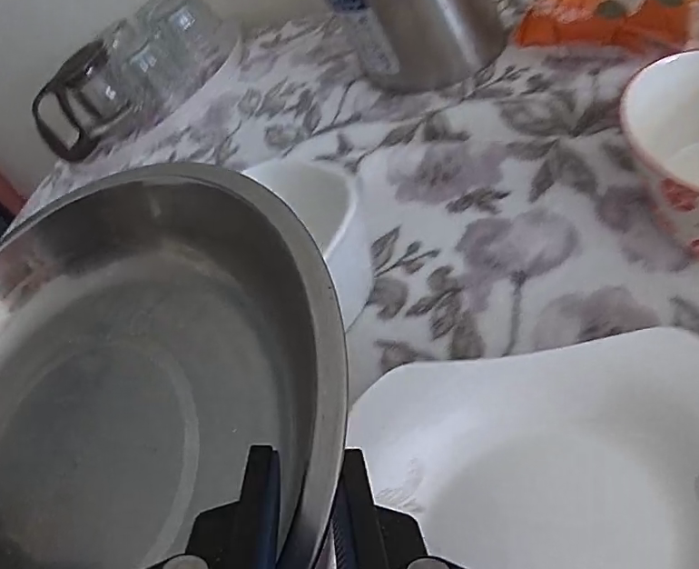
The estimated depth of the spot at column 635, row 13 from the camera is 32.3 cm.
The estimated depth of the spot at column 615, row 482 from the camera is 19.7 cm.
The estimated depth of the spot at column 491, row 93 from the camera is 38.2 cm.
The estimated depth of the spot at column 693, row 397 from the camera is 18.6 cm.
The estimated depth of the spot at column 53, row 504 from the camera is 16.7 cm.
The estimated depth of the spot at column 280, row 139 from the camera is 46.1 cm.
